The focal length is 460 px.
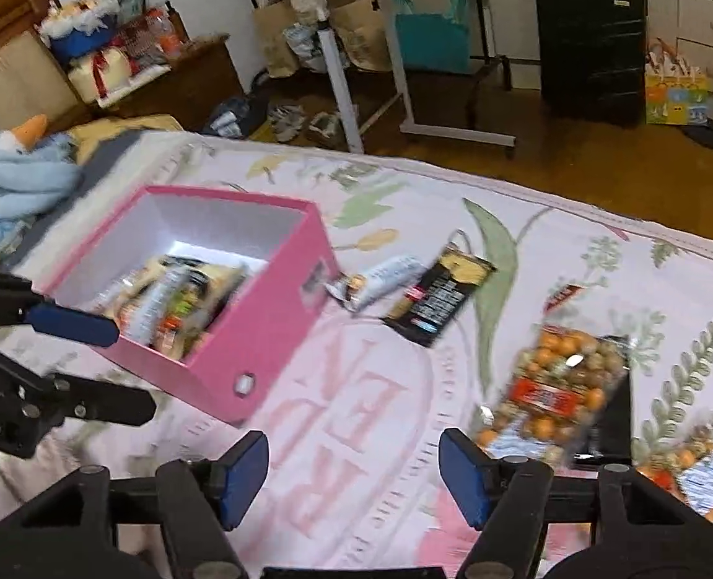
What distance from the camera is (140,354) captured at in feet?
1.245

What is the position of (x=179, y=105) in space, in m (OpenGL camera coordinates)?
(-0.527, 0.566, -1.248)

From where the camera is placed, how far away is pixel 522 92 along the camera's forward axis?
63.15 inches

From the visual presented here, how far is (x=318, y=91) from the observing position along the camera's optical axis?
185.8cm

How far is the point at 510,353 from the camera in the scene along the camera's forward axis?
397mm

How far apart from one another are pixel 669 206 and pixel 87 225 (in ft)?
4.703

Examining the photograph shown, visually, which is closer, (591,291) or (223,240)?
(591,291)

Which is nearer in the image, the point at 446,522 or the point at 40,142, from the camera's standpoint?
the point at 446,522

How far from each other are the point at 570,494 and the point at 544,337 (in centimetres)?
30.6

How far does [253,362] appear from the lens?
1.322 feet

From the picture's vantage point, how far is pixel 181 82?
122.8cm

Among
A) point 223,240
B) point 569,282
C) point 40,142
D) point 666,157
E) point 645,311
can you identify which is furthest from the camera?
point 666,157

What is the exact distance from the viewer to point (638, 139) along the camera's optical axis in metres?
1.296

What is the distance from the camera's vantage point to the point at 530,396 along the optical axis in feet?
1.104

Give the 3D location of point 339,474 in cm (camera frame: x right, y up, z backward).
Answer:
(-1.4, -15.1, -35.8)

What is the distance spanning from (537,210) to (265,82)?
174.7 cm

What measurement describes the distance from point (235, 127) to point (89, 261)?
86.2 centimetres

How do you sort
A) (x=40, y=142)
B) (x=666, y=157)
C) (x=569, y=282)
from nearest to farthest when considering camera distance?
(x=569, y=282), (x=40, y=142), (x=666, y=157)

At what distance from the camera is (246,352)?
0.393 meters

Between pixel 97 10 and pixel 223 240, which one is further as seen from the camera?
pixel 97 10

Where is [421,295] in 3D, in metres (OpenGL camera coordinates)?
(0.064, -0.006, -0.453)

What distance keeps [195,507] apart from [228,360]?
0.311m

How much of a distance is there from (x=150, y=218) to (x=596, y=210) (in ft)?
1.905
